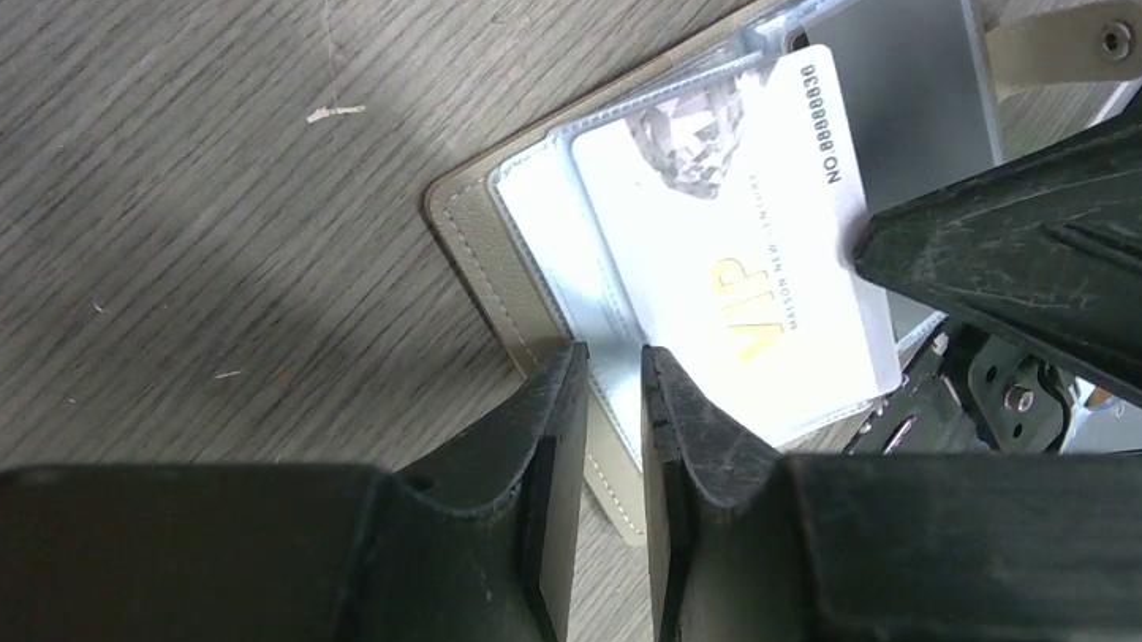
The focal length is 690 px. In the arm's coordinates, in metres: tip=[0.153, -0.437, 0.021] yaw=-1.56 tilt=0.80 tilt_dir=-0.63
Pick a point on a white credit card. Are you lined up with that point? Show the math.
White credit card: pixel (720, 176)
Spot straight below the gripper: (603, 353)
Gap right in the picture ~ 0.022 m
Gap up in the picture ~ 0.039 m
Picture right, in the arm's axes = (cos(yaw), sin(yaw)) = (cos(-1.56), sin(-1.56)) = (0.011, -1.000)
Picture up, in the arm's axes = (-sin(yaw), cos(yaw)) = (1.000, 0.011)
Move = gap right * picture right + gap up * picture up = 0.022 * (0.011, -1.000) + 0.039 * (1.000, 0.011) = (0.039, -0.022) m
Target = tip + move = (0.153, -0.437) + (0.039, -0.022) = (0.192, -0.459) m
Distance to move = sqrt(0.039**2 + (-0.022)**2) = 0.045 m
Lined up (within 0.02 m)? 0.045 >= 0.02, so no
